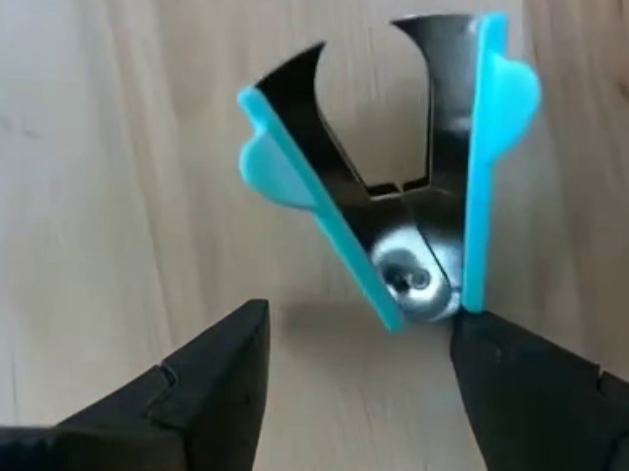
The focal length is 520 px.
Q1. is the spot at (427, 39) behind the spot at (23, 407) depth-wise
Yes or no?
A1. no

Q2. In this picture, how far from the camera is the spot at (10, 16)?
A2. 0.096 metres

Q3. Need depth of the blue staple remover located at (443, 216) from the camera.
A3. 0.085 metres

